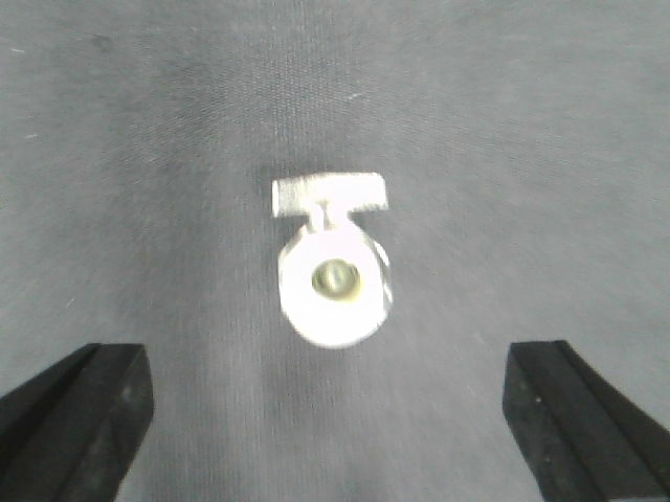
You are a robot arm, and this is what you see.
Question: i need the depth for the surface at 668,280
Answer: roughly 0.242 m

Question: how far away is the surface at 668,280 from the dark grey woven conveyor seen at 525,158
Answer: roughly 0.088 m

Question: How far off is the dark grey woven conveyor seen at 525,158 from whoever took this picture?
Answer: roughly 0.241 m

